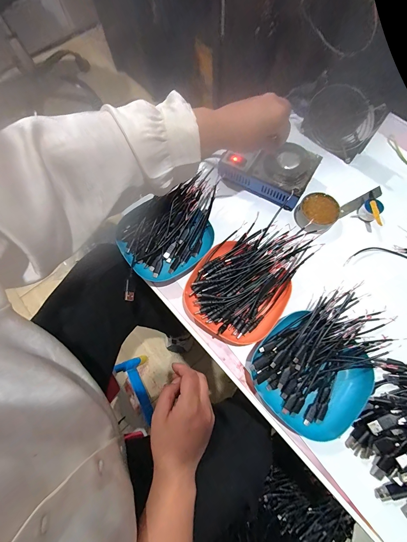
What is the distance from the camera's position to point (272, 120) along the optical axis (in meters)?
0.34

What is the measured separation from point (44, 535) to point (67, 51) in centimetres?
177.5

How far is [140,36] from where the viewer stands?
1023 millimetres

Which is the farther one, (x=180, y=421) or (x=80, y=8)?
(x=80, y=8)

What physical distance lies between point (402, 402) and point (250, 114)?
0.41 m

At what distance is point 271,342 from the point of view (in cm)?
35.7

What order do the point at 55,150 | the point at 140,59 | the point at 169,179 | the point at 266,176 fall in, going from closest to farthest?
the point at 55,150 → the point at 169,179 → the point at 266,176 → the point at 140,59

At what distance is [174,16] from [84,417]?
1.14m

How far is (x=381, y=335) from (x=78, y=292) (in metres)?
0.47

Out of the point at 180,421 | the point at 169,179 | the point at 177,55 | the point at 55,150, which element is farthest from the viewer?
the point at 177,55

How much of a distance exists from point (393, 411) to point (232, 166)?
41.7 cm

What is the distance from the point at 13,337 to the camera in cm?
25.5

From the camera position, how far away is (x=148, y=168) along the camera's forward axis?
317mm

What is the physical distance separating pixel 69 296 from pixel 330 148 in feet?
1.78

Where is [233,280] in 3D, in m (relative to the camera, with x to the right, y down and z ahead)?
(0.044, 0.015, 0.392)

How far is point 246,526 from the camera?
23.61 inches

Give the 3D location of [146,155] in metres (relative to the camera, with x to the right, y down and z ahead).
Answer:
(-0.066, -0.136, 0.308)

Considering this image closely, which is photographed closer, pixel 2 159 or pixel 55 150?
pixel 2 159

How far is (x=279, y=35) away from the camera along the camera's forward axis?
61.9 cm

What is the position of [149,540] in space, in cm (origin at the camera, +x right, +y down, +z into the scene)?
(-5.9, 29.3, 28.5)

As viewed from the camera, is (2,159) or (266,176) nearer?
(2,159)

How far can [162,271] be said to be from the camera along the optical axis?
0.42m

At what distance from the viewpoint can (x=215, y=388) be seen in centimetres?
82.5
